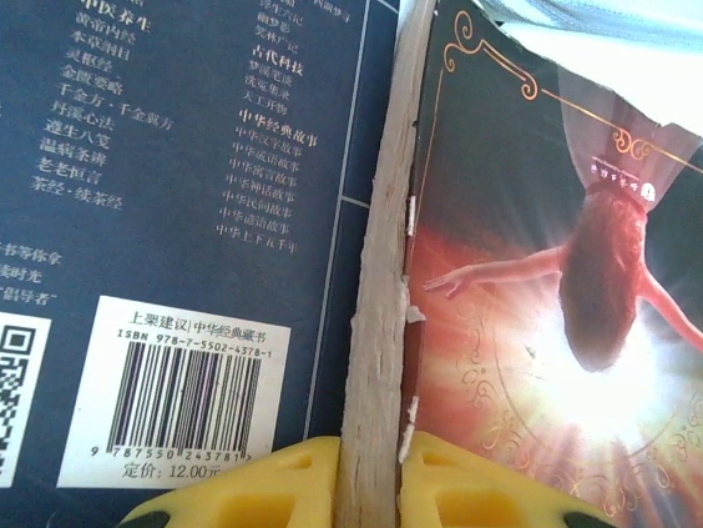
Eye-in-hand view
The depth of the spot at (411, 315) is 7.9 centimeters.
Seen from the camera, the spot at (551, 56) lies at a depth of 14.5 centimeters.
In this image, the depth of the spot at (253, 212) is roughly 9.4 centimeters.
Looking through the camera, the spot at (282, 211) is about 9.6 centimeters away.
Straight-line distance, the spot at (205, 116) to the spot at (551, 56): 10.7 centimeters.
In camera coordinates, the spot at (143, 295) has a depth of 8.3 centimeters.
